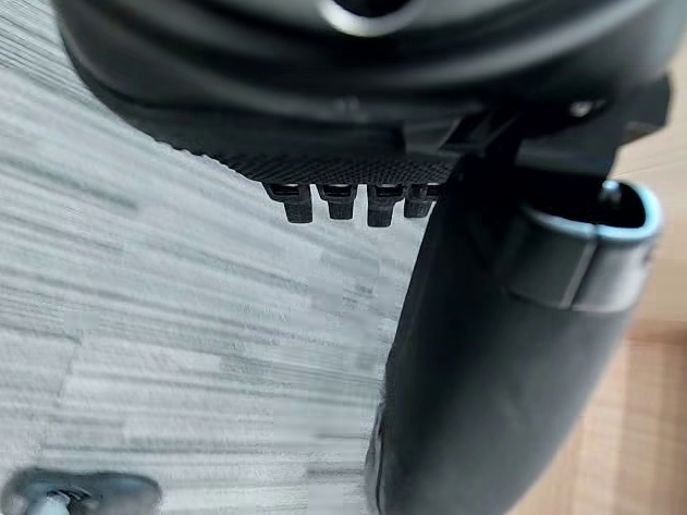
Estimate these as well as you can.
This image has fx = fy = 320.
The real-world distance between the surface at x=102, y=465 and the surface at x=356, y=169 is approximately 59.4 cm.
The real-world distance between the surface at x=48, y=477 and the surface at x=439, y=203 is approximately 61.4 cm.
The real-world distance between the surface at x=433, y=228 and the surface at x=342, y=84 is approximately 2.8 cm.
The surface at x=13, y=161 has a depth from the camera of 43.1 cm.
The range from the camera to the surface at x=48, y=477 is 41.4 cm.
Weighing the surface at x=356, y=169 against the surface at x=102, y=465 for camera distance, the nearer is the surface at x=356, y=169.
The z-distance from the camera to the surface at x=342, y=84 is 4.6 cm.
